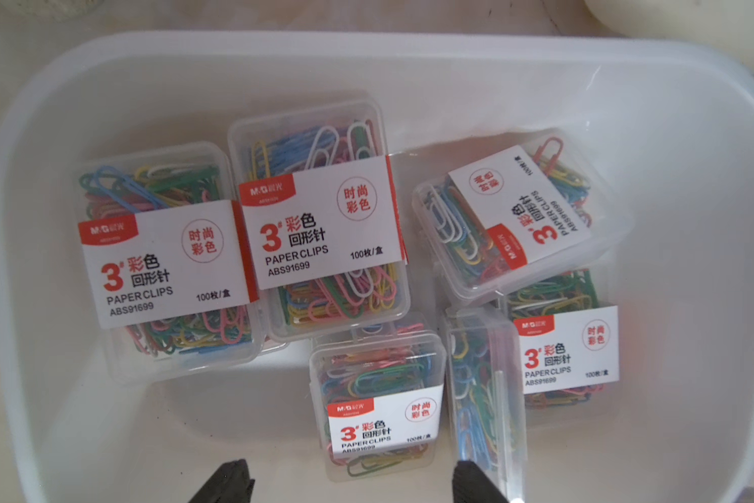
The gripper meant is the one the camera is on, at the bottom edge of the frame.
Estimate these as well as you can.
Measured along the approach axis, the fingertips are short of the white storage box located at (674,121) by 6.7 cm.
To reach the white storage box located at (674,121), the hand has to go right.
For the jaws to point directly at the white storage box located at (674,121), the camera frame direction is up.
